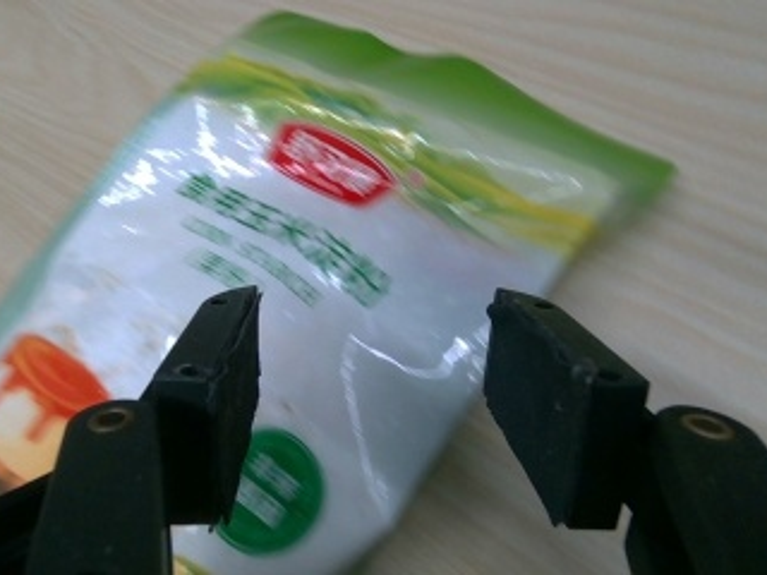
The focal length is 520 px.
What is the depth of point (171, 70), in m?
0.21
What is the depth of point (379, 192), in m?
0.14
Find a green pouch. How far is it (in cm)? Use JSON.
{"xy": [296, 315], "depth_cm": 13.0}
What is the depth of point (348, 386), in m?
0.13
